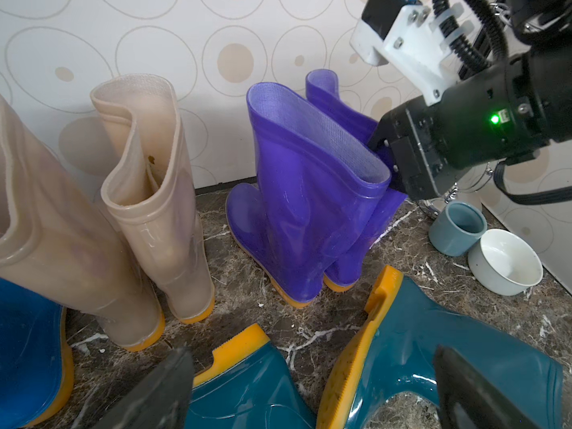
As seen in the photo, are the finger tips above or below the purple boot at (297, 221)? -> below
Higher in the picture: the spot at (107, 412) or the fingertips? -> the fingertips
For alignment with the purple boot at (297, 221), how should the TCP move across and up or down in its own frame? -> 1.5 centimeters left; 4.7 centimeters down
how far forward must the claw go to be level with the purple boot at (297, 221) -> 18.0 centimeters
